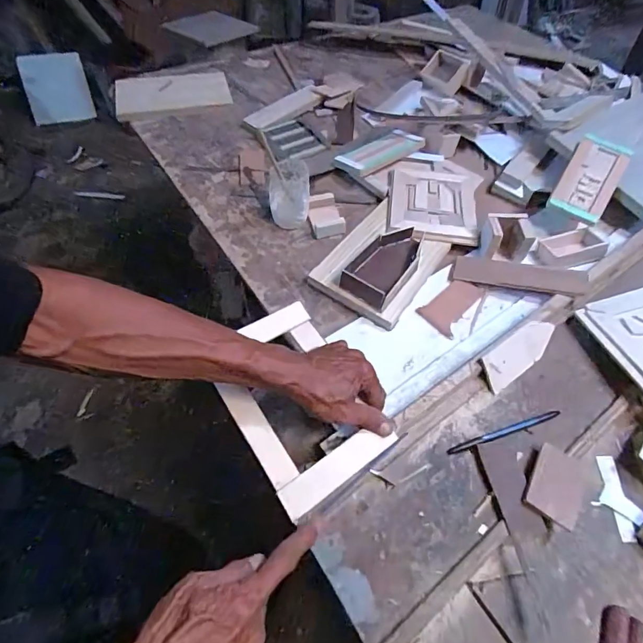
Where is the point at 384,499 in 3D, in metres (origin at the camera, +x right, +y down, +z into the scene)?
(0.068, 0.183, 0.467)

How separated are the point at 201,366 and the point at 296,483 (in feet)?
0.512

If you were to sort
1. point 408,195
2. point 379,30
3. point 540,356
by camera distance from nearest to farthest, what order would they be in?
point 540,356 < point 408,195 < point 379,30

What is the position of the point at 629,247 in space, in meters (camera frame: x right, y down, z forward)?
(0.493, -0.120, 0.632)

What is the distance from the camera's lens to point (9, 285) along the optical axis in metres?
0.312

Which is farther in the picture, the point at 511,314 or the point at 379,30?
the point at 379,30

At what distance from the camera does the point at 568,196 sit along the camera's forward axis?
2.145ft

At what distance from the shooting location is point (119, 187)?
74.0 cm

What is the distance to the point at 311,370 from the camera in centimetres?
43.1

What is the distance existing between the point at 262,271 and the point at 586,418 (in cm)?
47.7

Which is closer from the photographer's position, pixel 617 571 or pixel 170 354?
pixel 170 354

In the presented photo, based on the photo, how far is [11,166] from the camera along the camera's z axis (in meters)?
0.707

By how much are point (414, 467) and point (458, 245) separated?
35.3cm

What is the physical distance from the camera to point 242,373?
0.412 m

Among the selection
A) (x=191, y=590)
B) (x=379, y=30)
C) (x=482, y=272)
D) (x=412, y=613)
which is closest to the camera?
(x=191, y=590)

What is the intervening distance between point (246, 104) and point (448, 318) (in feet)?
2.134

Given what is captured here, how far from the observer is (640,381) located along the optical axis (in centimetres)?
49.6

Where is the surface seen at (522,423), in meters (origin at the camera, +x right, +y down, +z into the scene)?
(0.242, 0.119, 0.509)

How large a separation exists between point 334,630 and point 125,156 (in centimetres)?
110.4

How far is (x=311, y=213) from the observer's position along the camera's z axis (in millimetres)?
716

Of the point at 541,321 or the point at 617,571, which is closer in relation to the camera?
the point at 617,571

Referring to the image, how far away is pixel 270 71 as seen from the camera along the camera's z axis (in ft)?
3.166

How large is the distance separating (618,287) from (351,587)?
0.550 metres
